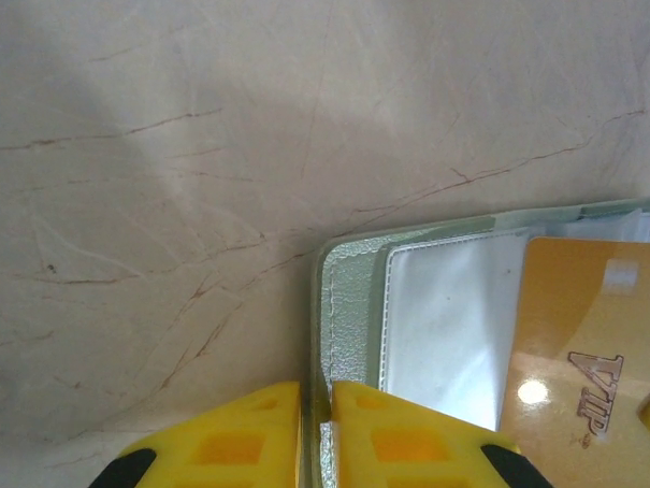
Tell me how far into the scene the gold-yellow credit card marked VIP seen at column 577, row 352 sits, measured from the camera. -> 5.3 inches
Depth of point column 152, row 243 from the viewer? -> 2.9 inches
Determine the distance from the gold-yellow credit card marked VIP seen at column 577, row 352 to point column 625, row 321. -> 0.7 inches
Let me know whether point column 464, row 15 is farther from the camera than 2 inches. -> yes
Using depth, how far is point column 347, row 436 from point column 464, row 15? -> 3.9 inches
